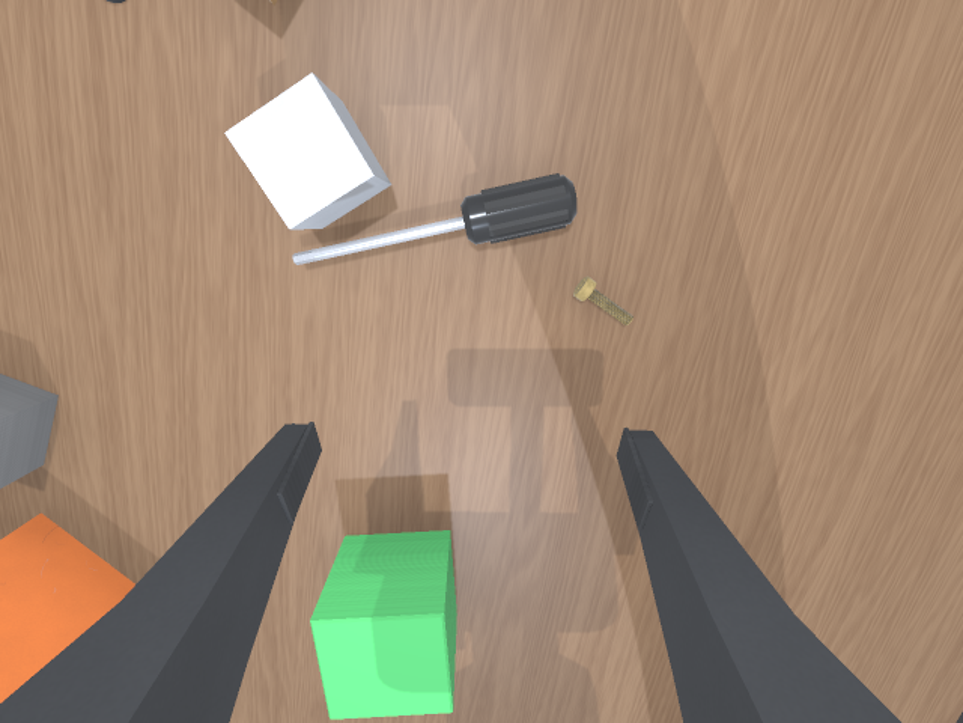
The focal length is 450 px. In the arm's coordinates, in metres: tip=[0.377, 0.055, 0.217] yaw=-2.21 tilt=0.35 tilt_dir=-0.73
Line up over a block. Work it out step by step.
Block: at (388, 627)
Going straight down, the gripper lands at: (470, 329)
Offset right in the image: about -0.036 m
Offset up in the image: about -0.124 m
Image right, in the arm's axes = (cos(yaw), sin(yaw)) = (cos(-2.21), sin(-2.21)) = (-0.597, -0.803)
Image up, in the arm's axes = (-sin(yaw), cos(yaw)) = (0.803, -0.597)
Move = offset right * image right + offset up * image up = -0.036 * (-0.597, -0.803) + (-0.124) * (0.803, -0.597) = (-0.078, 0.103) m
New position = tip + move = (0.377, 0.055) + (-0.078, 0.103) = (0.299, 0.158) m
Length of the move = sqrt((-0.078)^2 + 0.103^2) = 0.129 m
Lined up before moving (within 0.02 m)? 0.129 >= 0.02, so no
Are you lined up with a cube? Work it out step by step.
Cube: at (309, 155)
Going straight down, the gripper lands at: (470, 329)
Offset right in the image: about -0.060 m
Offset up in the image: about 0.075 m
Image right, in the arm's axes = (cos(yaw), sin(yaw)) = (cos(-2.21), sin(-2.21)) = (-0.597, -0.803)
Image up, in the arm's axes = (-sin(yaw), cos(yaw)) = (0.803, -0.597)
Move = offset right * image right + offset up * image up = -0.060 * (-0.597, -0.803) + 0.075 * (0.803, -0.597) = (0.096, 0.003) m
New position = tip + move = (0.377, 0.055) + (0.096, 0.003) = (0.473, 0.058) m
Length of the move = sqrt(0.096^2 + 0.003^2) = 0.096 m
Lined up (within 0.02 m)? 0.096 >= 0.02, so no
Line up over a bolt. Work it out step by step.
Bolt: at (601, 300)
Going straight down, the gripper lands at: (470, 329)
Offset right in the image: about 0.062 m
Offset up in the image: about 0.017 m
Image right, in the arm's axes = (cos(yaw), sin(yaw)) = (cos(-2.21), sin(-2.21)) = (-0.597, -0.803)
Image up, in the arm's axes = (-sin(yaw), cos(yaw)) = (0.803, -0.597)
Move = offset right * image right + offset up * image up = 0.062 * (-0.597, -0.803) + 0.017 * (0.803, -0.597) = (-0.023, -0.060) m
New position = tip + move = (0.377, 0.055) + (-0.023, -0.060) = (0.354, -0.005) m
Length of the move = sqrt((-0.023)^2 + (-0.060)^2) = 0.064 m
Lined up before moving (within 0.02 m)? 0.064 >= 0.02, so no
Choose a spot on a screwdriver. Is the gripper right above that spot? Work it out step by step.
Screwdriver: at (483, 217)
Going straight down, the gripper lands at: (470, 329)
Offset right in the image: about 0.005 m
Offset up in the image: about 0.054 m
Image right, in the arm's axes = (cos(yaw), sin(yaw)) = (cos(-2.21), sin(-2.21)) = (-0.597, -0.803)
Image up, in the arm's axes = (-sin(yaw), cos(yaw)) = (0.803, -0.597)
Move = offset right * image right + offset up * image up = 0.005 * (-0.597, -0.803) + 0.054 * (0.803, -0.597) = (0.040, -0.036) m
New position = tip + move = (0.377, 0.055) + (0.040, -0.036) = (0.417, 0.019) m
Length of the move = sqrt(0.040^2 + (-0.036)^2) = 0.054 m
Lined up (within 0.02 m)? 0.054 >= 0.02, so no
